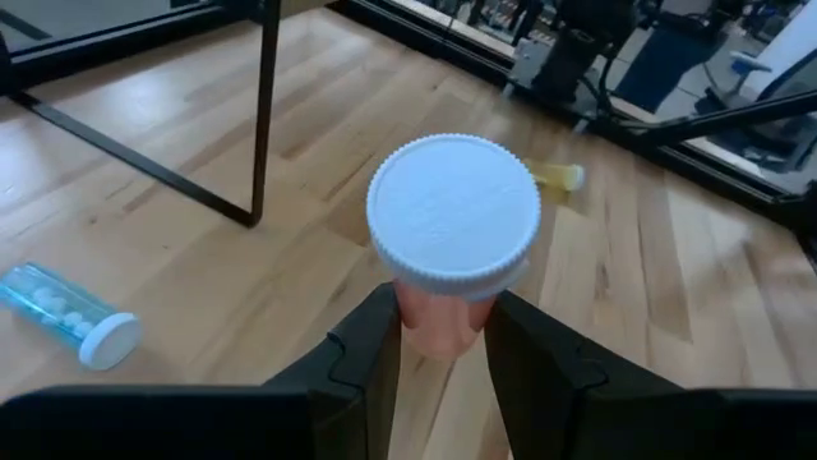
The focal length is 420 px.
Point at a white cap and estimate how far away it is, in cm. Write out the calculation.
Location: (452, 199)
Edges: (370, 188), (532, 240)
Apparent size = sqrt((532 - 370)**2 + (240 - 188)**2) = 170 px
Actual size ~ 2.7 cm
Distance = focal length * actual size / apparent size = 420 * 2.7 / 170 = 6.7 cm
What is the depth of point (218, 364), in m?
0.205
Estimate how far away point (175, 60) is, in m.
0.371
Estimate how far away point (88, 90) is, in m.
0.310
